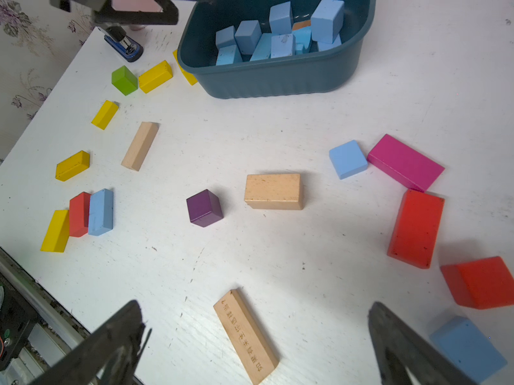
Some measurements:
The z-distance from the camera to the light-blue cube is 23 centimetres.
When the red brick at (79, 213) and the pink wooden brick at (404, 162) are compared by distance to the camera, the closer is the pink wooden brick.
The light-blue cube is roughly 3 centimetres across.
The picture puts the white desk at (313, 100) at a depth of 28 centimetres.
